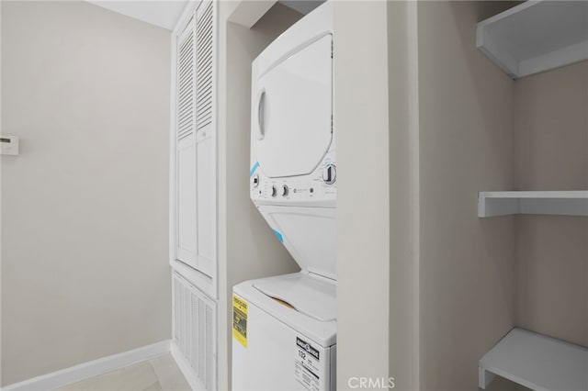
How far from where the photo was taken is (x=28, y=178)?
6.50ft

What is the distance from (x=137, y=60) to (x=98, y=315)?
2018 mm

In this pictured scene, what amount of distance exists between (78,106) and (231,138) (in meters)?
1.42

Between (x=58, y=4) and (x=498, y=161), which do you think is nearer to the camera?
(x=498, y=161)

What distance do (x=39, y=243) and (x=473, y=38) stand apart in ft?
8.87

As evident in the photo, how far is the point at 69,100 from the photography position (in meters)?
2.12

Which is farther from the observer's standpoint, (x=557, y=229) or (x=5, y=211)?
(x=5, y=211)

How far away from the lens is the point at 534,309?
1169 mm

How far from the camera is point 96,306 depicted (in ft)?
7.26

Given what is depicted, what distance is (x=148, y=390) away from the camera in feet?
6.65

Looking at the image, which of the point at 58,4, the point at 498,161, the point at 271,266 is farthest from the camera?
the point at 58,4

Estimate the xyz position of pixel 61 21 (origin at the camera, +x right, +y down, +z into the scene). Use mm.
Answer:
(-1658, -1239, 2090)

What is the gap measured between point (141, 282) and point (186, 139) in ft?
4.01

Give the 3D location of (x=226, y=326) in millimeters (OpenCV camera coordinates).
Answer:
(-359, 695, 1559)

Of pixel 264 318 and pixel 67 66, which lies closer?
pixel 264 318

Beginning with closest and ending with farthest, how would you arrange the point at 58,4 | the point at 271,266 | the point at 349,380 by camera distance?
1. the point at 349,380
2. the point at 271,266
3. the point at 58,4

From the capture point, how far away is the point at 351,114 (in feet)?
2.57

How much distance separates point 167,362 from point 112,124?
193 centimetres

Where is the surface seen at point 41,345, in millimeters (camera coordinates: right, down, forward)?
(-1730, 1030, 2014)

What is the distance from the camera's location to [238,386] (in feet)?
4.15

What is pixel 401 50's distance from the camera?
0.72 metres

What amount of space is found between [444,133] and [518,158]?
2.12ft

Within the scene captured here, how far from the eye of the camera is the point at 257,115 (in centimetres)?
134
